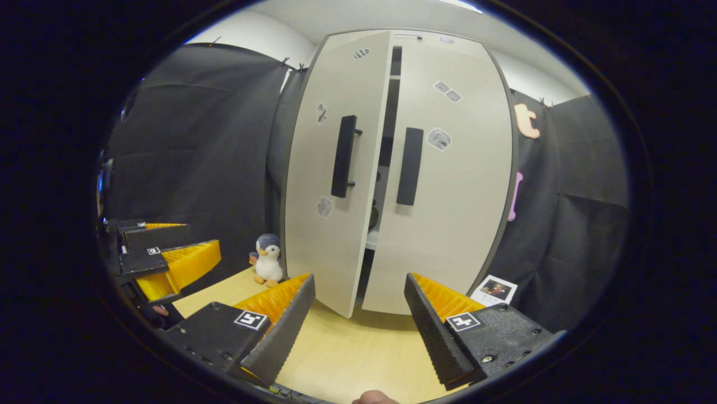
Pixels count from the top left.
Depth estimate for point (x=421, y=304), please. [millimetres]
97 millimetres or so.
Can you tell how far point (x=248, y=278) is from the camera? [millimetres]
Close to 564 millimetres.
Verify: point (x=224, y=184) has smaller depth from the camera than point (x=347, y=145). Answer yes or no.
no
